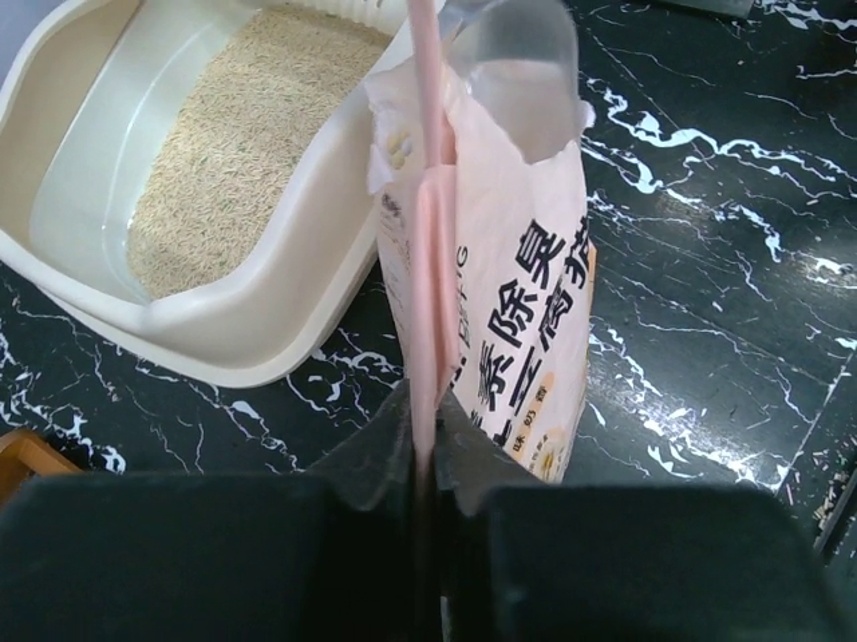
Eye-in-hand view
Input: To place the bag at (486, 253) at the tan litter at (260, 100), which direction across the image would it travel, left or right?
Output: left
Input: Going by the photo, to move the tan litter at (260, 100) to where the translucent scoop at (501, 74) is, would you go right or left?
Output: right
Input: If the gripper picked up the tan litter at (260, 100), would it bring it closer to the camera or farther from the camera to place it at the bag at (486, 253)?
Output: closer
Input: To get the tan litter at (260, 100) to the bag at (486, 253), which way does it have to go in the frame: down or up?
Output: down
Input: Would advancing the gripper 4 cm along its pointing direction carry the fingertips beyond the point level with the translucent scoop at (501, 74)?
Output: No
